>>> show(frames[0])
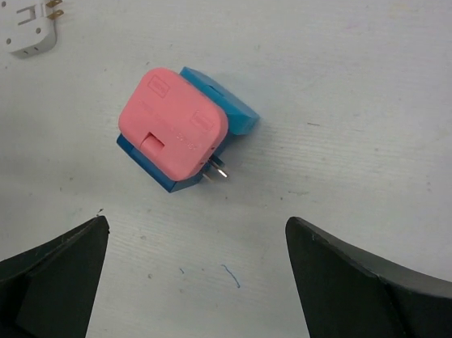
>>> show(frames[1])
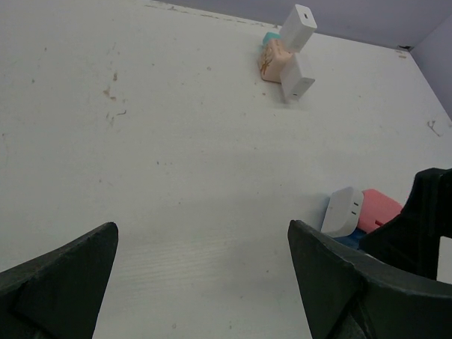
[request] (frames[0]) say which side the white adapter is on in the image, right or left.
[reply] left
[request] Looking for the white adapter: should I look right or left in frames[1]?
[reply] right
